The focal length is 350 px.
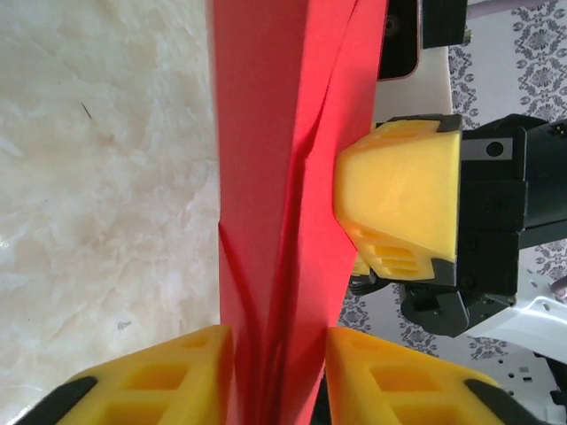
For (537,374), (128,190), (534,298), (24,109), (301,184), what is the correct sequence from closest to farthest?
(301,184), (24,109), (534,298), (128,190), (537,374)

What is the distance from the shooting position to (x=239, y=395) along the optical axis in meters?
0.088

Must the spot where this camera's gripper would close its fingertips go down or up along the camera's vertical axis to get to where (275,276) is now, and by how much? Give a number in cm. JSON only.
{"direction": "up", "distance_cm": 2.1}

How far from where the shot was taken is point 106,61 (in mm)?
303

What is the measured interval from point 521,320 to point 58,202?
0.354 meters

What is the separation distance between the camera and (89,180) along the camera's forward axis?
0.266 meters

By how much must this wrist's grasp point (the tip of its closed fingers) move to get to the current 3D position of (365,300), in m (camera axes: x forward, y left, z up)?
(0.694, -0.197, -0.158)

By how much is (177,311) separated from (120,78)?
0.736 feet

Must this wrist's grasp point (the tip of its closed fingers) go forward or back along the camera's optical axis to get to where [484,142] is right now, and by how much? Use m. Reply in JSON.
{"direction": "forward", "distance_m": 0.034}

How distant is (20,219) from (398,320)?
0.745 metres

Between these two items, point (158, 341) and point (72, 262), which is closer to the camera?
point (72, 262)

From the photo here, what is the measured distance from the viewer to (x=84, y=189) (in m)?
0.261

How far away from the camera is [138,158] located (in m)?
0.323

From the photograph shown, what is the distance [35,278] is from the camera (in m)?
0.216

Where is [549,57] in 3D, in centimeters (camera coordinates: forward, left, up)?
(71.6, -56.4, 32.9)

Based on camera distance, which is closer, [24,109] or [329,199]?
[329,199]

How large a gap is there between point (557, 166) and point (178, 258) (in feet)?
1.011

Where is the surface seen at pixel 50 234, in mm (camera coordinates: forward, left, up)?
(230, 151, -12)

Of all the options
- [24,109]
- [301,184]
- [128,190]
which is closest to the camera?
[301,184]

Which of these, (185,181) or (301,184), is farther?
(185,181)

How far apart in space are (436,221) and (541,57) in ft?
2.915

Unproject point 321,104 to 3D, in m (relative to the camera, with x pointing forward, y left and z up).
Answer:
(0.068, -0.008, 0.022)

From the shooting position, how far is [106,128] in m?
0.292

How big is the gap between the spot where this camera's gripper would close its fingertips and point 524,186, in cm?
9.7

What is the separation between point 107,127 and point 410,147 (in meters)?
0.285

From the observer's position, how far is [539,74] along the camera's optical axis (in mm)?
724

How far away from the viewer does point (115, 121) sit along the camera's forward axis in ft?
0.990
